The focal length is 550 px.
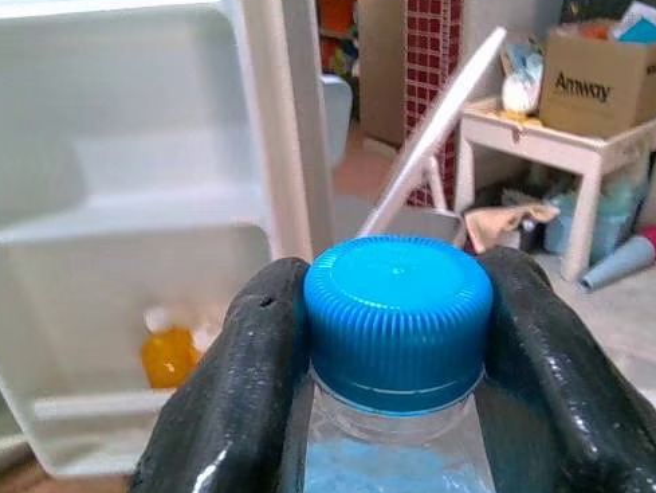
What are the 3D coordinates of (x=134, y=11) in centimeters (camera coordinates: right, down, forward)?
(-16.1, -19.6, 45.8)

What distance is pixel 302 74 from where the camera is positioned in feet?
1.702

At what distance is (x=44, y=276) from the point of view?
64.9cm

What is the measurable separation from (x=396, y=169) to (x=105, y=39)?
0.339 meters

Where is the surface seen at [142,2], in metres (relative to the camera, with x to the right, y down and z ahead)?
(-0.153, -0.202, 0.453)

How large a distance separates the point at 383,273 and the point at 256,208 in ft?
1.580

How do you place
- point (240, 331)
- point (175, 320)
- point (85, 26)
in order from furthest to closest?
point (175, 320) → point (85, 26) → point (240, 331)

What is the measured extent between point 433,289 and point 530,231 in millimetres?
1579

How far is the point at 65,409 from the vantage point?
26.60 inches

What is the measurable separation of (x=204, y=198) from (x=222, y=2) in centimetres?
20.9

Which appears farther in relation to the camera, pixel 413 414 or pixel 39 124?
pixel 39 124

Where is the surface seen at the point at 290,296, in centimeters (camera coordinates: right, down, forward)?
(-0.6, 0.7, 8.2)

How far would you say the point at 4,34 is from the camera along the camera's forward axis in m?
0.513

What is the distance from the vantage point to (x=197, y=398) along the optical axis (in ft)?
0.208

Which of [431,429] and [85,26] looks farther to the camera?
[85,26]

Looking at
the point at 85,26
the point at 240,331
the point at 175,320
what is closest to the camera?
the point at 240,331

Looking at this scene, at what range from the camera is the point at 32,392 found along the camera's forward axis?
67.5 centimetres

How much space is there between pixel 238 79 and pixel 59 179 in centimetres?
22.9

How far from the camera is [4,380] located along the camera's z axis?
2.098 feet

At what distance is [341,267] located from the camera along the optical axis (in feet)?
0.294

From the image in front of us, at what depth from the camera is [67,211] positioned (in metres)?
0.604

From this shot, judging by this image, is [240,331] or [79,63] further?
[79,63]

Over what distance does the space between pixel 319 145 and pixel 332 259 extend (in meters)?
0.497
